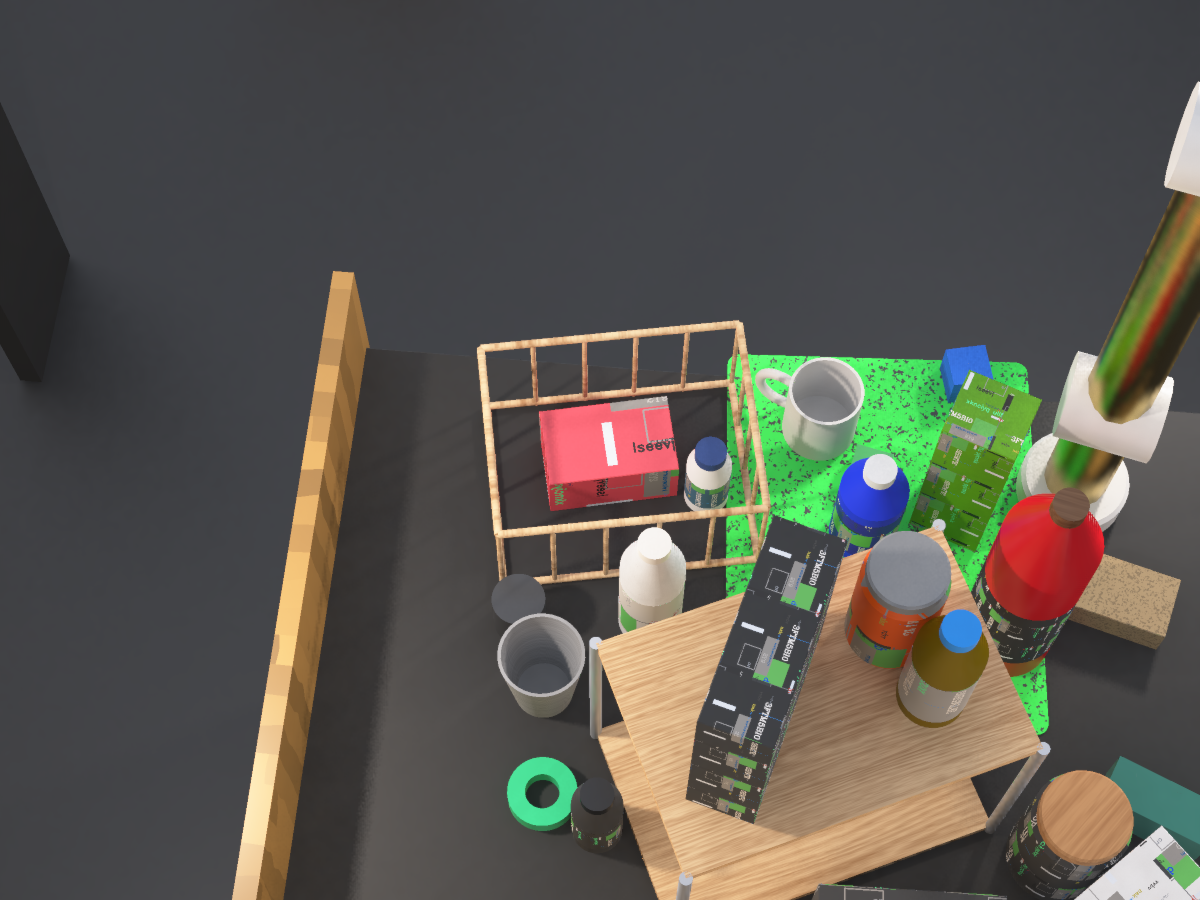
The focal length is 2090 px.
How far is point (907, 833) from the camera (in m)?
1.895
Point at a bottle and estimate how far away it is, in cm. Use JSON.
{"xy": [869, 503], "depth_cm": 191.1}
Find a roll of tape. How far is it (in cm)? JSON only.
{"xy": [534, 774], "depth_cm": 190.9}
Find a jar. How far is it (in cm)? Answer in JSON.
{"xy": [1069, 835], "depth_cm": 175.7}
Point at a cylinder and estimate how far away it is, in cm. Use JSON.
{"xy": [516, 600], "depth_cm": 193.8}
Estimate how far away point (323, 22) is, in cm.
341.1
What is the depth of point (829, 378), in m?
2.048
